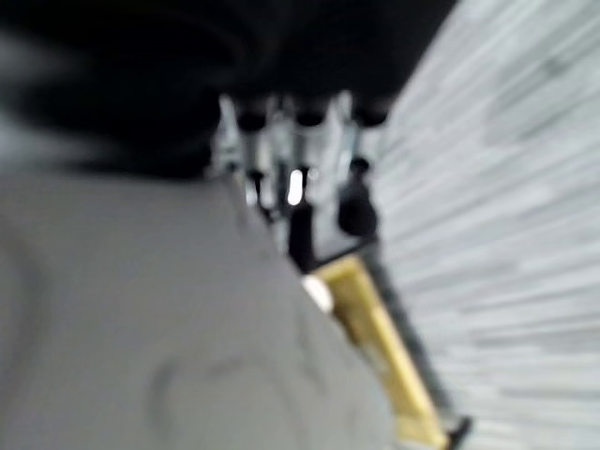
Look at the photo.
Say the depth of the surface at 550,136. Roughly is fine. 0.47 metres.
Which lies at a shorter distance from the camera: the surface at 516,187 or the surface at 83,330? The surface at 83,330.
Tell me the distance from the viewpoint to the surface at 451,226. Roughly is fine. 0.64 metres.
